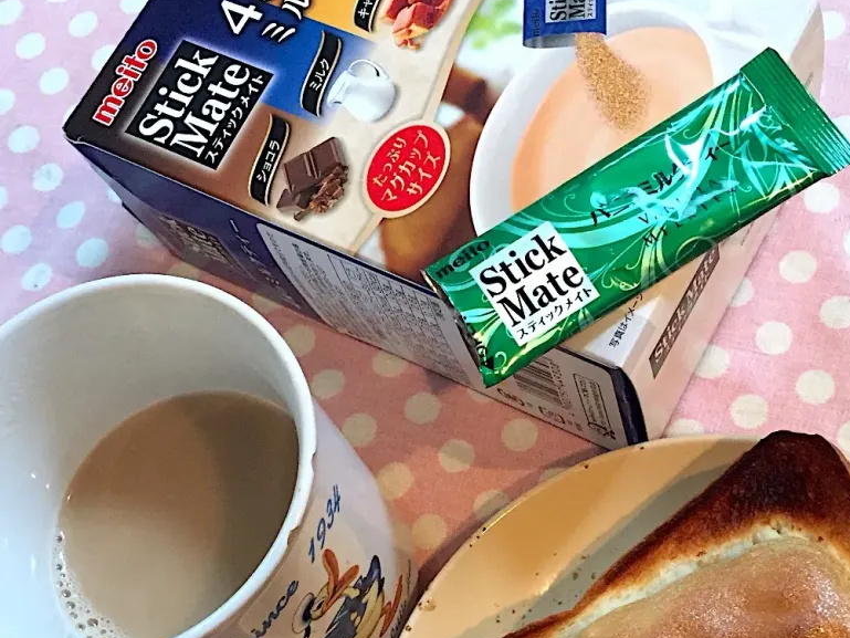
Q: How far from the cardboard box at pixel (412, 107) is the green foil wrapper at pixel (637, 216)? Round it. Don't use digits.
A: Six centimetres
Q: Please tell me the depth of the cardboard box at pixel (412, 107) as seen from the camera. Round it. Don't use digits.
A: Forty-two centimetres
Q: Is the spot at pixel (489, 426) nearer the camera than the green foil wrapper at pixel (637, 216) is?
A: No
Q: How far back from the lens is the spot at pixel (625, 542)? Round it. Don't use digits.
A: Forty-two centimetres
